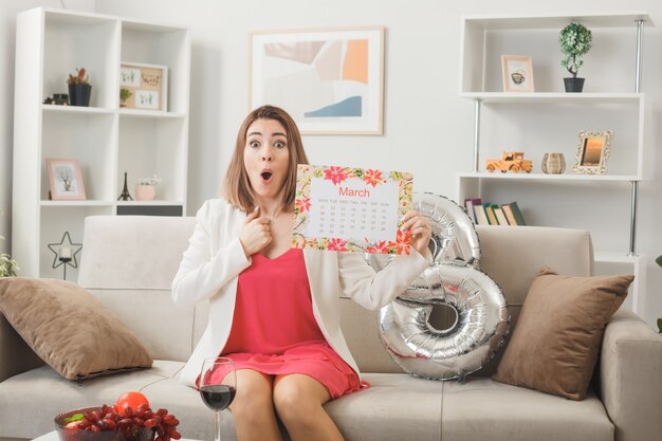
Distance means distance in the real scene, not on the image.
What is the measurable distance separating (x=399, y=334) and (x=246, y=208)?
23.3 inches

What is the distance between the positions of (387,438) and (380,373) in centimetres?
52

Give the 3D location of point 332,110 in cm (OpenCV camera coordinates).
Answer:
(1, -59, 481)

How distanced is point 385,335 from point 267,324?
0.40m

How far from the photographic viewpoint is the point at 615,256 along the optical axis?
405 centimetres

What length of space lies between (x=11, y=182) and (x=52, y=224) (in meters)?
0.31

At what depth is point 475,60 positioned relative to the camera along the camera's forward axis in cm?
437

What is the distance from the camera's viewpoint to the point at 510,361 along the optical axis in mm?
2586

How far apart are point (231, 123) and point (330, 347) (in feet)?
8.95

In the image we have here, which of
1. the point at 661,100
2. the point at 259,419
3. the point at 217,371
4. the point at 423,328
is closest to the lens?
the point at 217,371

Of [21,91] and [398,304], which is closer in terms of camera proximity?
[398,304]

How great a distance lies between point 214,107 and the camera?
16.6 ft

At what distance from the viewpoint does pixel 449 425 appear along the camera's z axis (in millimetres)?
2301

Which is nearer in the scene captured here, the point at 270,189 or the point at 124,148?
the point at 270,189

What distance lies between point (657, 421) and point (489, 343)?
1.76ft

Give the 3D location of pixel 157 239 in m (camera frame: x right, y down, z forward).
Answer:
(-0.58, 0.06, 2.98)

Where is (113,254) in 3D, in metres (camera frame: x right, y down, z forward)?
(-0.73, 0.11, 2.99)

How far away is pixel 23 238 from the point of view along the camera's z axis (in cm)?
446

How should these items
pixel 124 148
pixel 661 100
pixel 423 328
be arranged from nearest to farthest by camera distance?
pixel 423 328, pixel 661 100, pixel 124 148

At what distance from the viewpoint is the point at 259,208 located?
2590mm

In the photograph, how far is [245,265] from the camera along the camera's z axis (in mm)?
2459

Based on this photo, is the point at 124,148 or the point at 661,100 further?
the point at 124,148

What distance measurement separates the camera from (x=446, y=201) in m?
2.85
